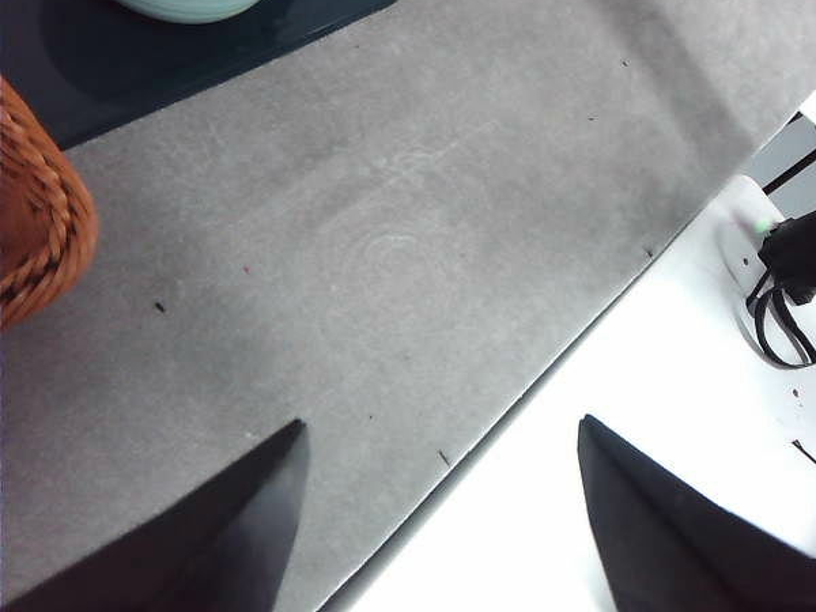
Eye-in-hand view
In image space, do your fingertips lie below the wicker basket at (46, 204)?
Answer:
Yes
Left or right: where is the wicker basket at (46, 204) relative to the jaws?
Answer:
Left
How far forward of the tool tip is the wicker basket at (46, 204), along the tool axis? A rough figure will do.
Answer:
0.11 m
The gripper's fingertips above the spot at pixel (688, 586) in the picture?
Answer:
Yes
